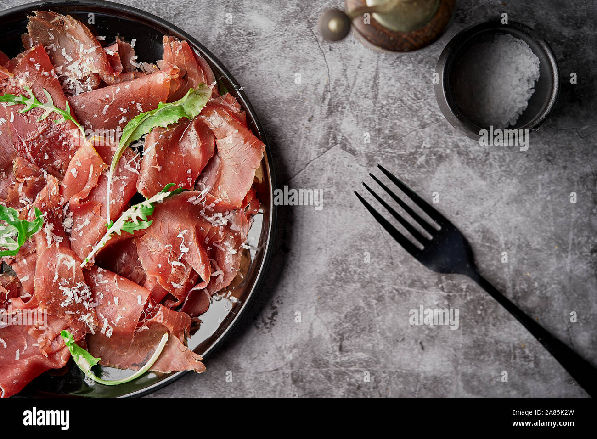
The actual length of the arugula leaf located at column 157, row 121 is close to 85 millimetres.
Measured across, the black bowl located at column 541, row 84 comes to 74 millimetres.
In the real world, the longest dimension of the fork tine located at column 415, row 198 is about 60 millimetres.
